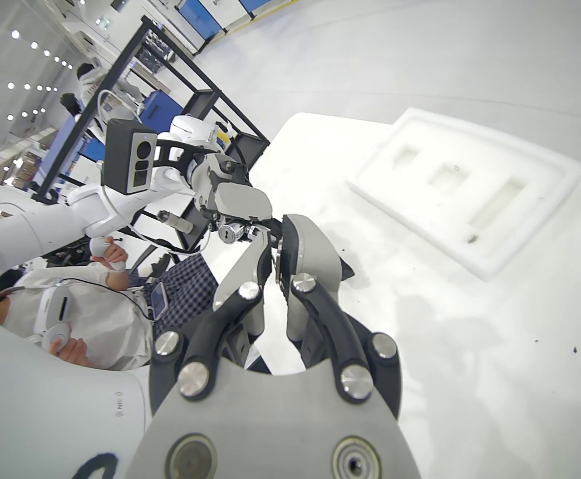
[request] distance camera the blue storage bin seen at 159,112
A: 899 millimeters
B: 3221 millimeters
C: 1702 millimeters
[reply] C: 1702 millimeters
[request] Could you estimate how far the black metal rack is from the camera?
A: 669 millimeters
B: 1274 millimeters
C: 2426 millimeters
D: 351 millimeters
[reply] B: 1274 millimeters
